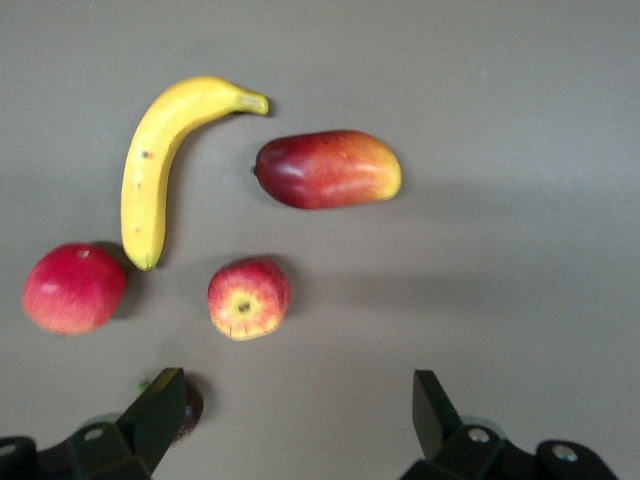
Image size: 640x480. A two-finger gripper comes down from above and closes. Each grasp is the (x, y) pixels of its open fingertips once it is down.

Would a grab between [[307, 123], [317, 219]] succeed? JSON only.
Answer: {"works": true}

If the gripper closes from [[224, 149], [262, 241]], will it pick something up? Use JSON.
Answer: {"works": false, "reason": "misses"}

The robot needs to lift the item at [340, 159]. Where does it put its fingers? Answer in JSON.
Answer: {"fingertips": [[320, 120], [330, 219]]}

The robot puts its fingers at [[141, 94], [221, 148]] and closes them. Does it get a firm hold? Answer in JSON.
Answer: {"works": true}

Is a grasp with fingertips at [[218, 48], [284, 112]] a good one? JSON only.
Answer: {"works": false, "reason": "slips"}

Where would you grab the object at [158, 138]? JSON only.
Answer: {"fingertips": [[121, 134], [198, 179]]}

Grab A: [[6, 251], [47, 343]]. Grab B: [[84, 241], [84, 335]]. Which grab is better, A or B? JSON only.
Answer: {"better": "B", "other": "misses"}

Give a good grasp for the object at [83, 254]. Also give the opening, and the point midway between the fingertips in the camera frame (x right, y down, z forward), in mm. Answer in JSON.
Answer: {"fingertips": [[54, 241], [103, 331]], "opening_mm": 90, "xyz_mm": [-217, 38, 342]}

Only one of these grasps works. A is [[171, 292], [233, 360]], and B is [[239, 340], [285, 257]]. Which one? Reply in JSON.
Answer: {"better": "B", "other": "misses"}

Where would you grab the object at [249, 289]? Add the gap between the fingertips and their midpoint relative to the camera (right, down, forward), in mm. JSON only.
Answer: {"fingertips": [[208, 265], [292, 320]], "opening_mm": 90, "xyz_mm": [-65, 44, 347]}

